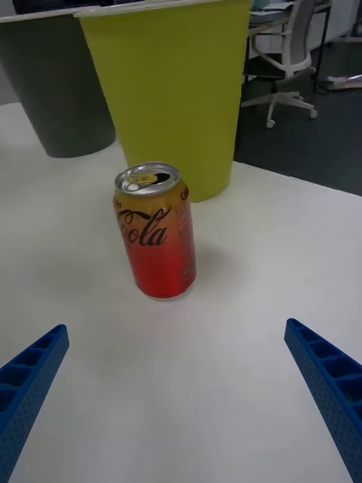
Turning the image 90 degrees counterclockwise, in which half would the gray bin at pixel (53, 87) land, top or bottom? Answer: Bottom.
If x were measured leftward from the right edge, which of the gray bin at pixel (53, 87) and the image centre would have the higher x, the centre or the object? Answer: The object.
